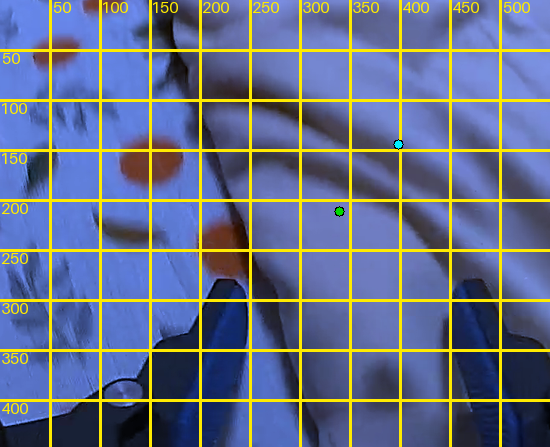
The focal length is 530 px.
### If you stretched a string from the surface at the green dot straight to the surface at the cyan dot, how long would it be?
approximately 25 millimetres

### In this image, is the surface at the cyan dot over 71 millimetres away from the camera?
yes

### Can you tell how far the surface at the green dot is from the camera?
approximately 138 millimetres

